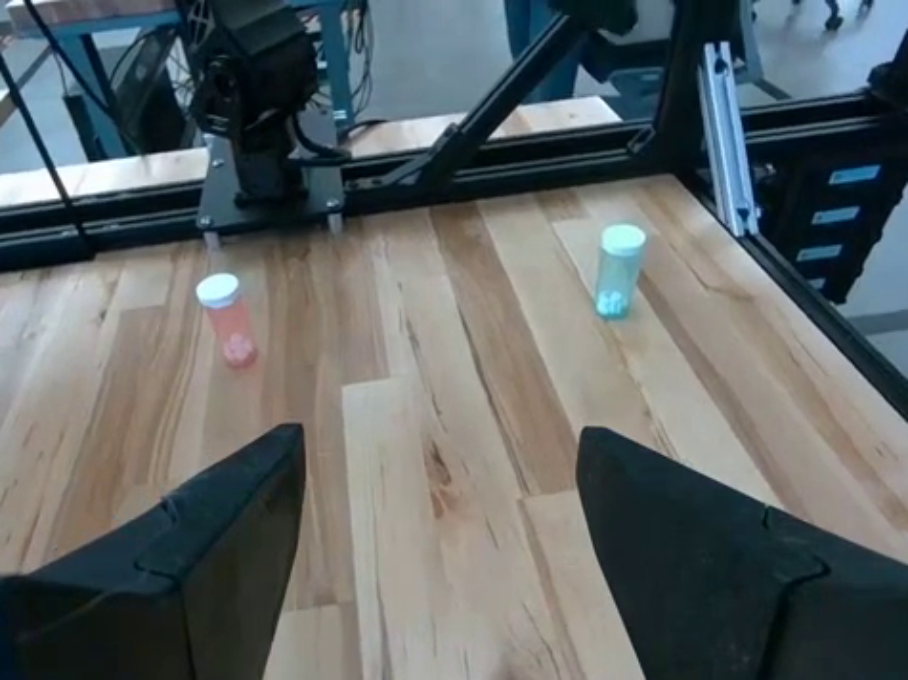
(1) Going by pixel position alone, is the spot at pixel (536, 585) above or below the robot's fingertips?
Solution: Below
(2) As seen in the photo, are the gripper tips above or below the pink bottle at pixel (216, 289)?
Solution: Below
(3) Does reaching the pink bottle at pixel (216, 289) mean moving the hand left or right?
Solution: Left
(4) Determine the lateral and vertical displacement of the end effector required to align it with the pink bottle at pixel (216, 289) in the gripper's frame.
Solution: Left 4.8 in and down 1.6 in
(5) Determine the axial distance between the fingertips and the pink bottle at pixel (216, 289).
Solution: 10.8 in
